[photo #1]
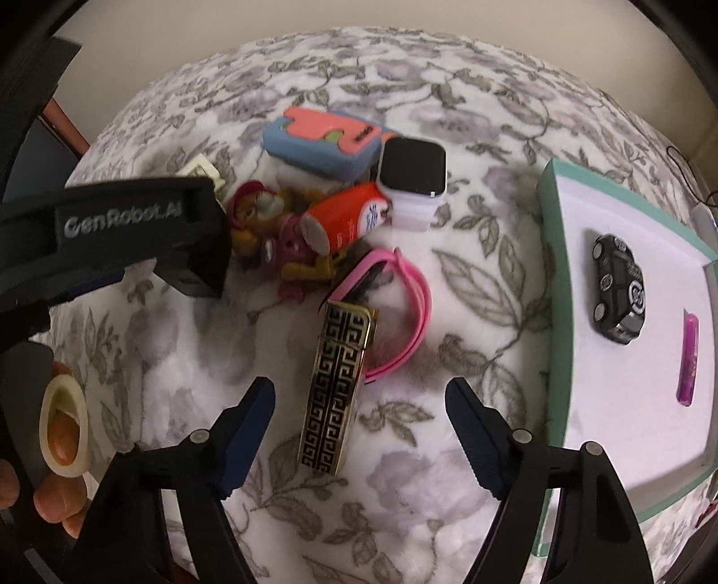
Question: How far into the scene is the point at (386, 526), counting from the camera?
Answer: about 4.4 inches

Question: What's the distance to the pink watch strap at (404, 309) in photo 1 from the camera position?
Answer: about 5.6 inches

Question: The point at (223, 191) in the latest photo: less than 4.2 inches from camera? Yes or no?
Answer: no

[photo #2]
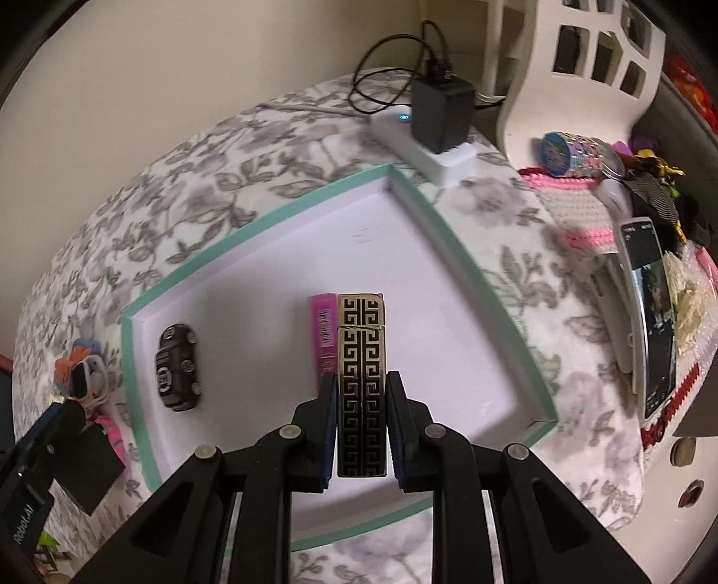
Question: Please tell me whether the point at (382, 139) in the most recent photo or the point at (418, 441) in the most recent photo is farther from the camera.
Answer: the point at (382, 139) in the most recent photo

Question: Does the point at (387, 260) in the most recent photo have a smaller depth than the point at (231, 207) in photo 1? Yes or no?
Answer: no

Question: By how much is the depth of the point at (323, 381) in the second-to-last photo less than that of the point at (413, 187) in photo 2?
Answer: 3.3 inches

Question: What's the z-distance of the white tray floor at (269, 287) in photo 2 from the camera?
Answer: about 8.4 inches

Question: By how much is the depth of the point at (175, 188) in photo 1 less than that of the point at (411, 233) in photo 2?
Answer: 5.8 inches

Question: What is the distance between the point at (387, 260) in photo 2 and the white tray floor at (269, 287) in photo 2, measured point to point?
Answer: about 3.7 inches

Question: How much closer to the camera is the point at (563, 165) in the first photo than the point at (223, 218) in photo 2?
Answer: 5.0 inches

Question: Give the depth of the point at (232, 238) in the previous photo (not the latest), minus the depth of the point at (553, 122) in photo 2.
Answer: -2.8 inches

